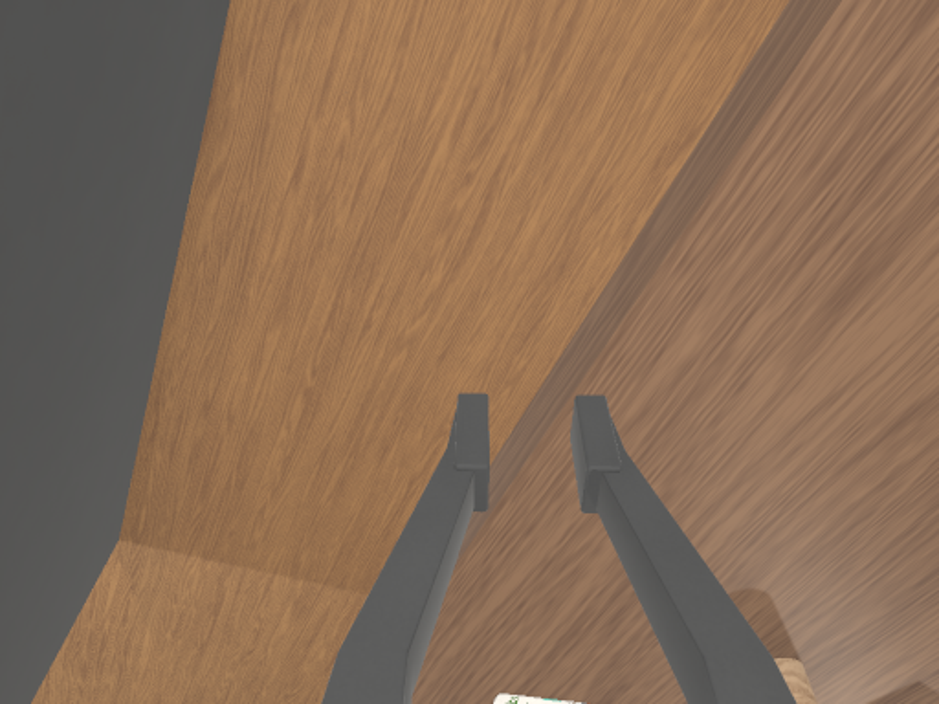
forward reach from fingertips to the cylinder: 0.050 m
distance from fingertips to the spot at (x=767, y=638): 0.228 m
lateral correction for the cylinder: right
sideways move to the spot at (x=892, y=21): right: 0.084 m
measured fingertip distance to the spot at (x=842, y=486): 0.161 m
